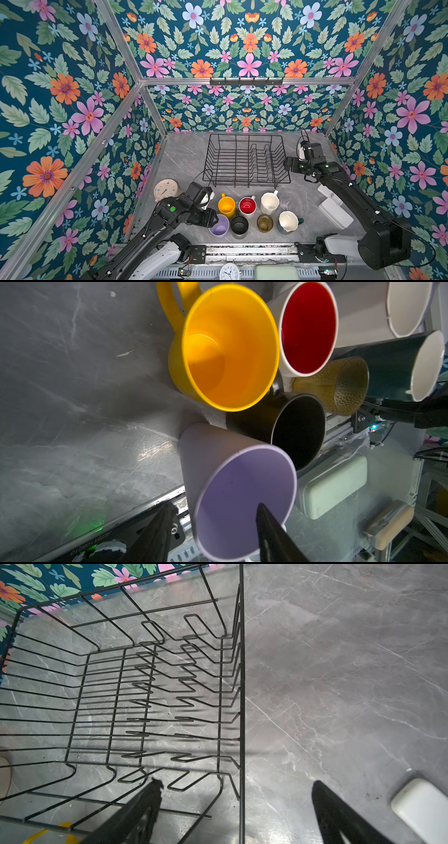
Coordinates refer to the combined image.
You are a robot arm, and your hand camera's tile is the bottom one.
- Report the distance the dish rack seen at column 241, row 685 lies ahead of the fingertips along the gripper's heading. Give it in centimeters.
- The approach depth from the fingertips to the dish rack seen at column 241, row 685 is about 9.8 centimeters.
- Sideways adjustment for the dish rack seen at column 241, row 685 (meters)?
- The lateral offset of the dish rack seen at column 241, row 685 from the gripper fingertips is 0.010 meters right.
